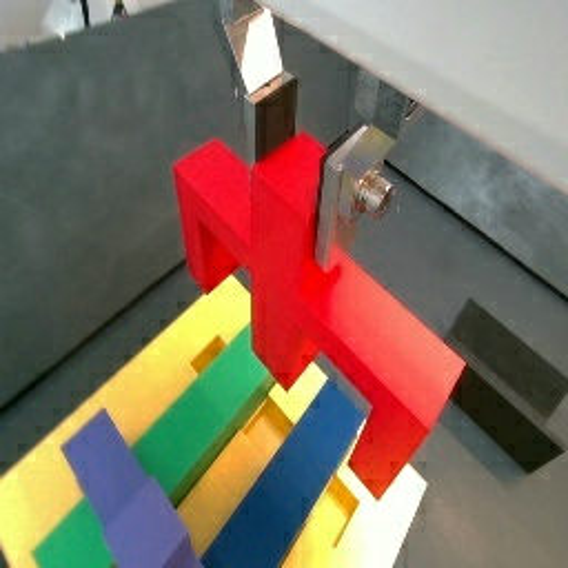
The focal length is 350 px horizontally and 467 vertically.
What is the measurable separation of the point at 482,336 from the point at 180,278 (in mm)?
357

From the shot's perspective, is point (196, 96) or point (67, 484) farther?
point (196, 96)

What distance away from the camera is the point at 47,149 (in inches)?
12.97

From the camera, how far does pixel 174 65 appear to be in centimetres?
40.9

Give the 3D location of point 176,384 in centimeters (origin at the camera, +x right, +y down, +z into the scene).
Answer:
(-8.4, 6.2, 29.1)

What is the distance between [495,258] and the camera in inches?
19.84

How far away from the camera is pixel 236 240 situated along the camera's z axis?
17.5 centimetres

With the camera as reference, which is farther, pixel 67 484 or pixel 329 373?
pixel 329 373

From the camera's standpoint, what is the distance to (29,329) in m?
0.322

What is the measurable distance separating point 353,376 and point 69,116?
34.4cm

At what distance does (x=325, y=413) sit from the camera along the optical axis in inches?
10.43

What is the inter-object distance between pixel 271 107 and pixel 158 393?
0.214 meters

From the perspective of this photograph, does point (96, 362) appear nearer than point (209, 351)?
No

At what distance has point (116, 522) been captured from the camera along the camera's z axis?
6.72 inches

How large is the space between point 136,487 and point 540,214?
1.850 feet

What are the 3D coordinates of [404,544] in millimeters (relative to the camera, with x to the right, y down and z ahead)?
(111, 169, 300)

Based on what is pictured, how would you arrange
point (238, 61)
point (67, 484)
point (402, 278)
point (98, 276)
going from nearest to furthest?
point (238, 61), point (67, 484), point (98, 276), point (402, 278)

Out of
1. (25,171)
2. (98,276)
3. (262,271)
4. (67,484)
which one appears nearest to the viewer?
(262,271)

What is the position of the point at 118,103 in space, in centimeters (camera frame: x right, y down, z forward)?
(-17.0, -14.8, 37.0)

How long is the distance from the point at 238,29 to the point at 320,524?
0.852 ft

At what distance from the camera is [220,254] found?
0.759 feet

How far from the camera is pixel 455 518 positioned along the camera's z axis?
31.6 centimetres

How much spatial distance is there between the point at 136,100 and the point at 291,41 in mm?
260
